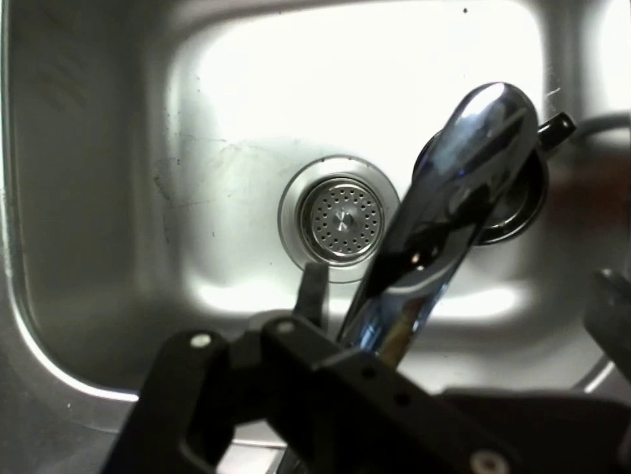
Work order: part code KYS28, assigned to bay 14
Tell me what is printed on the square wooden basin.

The basin is metal, not wooden.

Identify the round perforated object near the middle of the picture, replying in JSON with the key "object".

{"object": "drain strainer"}

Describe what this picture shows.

A black gripper reaches over a stainless steel sink with a shiny faucet crossing above a round drain and a dark round item with a handle.

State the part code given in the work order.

KYS28

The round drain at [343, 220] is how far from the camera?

~46.8cm

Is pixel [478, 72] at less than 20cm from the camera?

nope

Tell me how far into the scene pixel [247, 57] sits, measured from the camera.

~48.0cm

